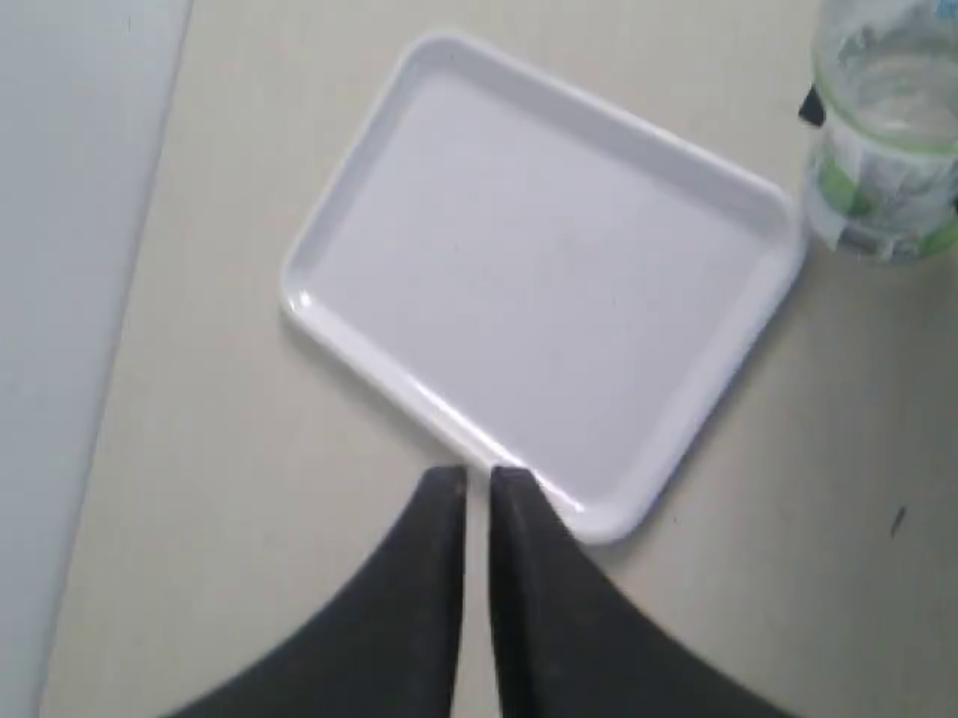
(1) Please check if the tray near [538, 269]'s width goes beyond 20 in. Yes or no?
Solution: No.
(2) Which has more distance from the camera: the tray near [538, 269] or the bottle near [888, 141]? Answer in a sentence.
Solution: From the camera's viewpoint, the farther of the bottle near [888, 141] and the tray near [538, 269] is the tray.
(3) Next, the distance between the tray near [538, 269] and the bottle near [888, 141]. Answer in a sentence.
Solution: As the crow flies, the tray near [538, 269] to the bottle near [888, 141] is 7.7 in.
